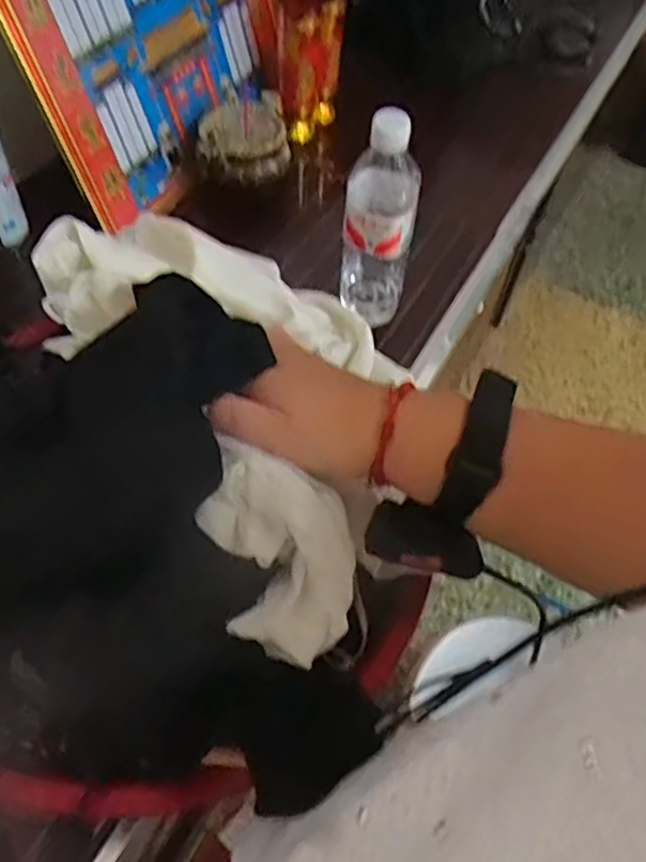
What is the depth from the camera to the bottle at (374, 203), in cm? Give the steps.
Edge pixels: (398, 107), (363, 319)
True size parallel to the image plane ≈ 20.9 cm
Apparent size = sqrt((398 - 363)^2 + (319 - 107)^2) = 215 px
Focal length ≈ 690 px
Distance from the camera = focal length * true size / apparent size = 690 * 20.9 / 215 = 67.1 cm
